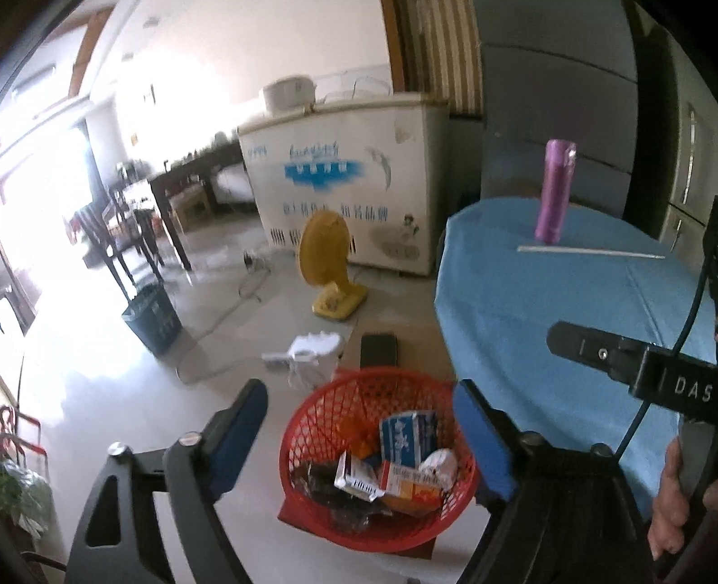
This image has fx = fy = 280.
measured depth of the spot at <488, 182>: 86.4 cm
the spot at <223, 112> vs the spot at <435, 318> depth delta: 86.3 cm
estimated depth of the spot at <270, 190>: 145.2 cm
nearest pick (the spot at <563, 155>, the spot at <138, 195>): the spot at <563, 155>
the spot at <435, 318> → the spot at <488, 182> length: 60.6 cm
the spot at <470, 212> observed depth: 60.6 cm
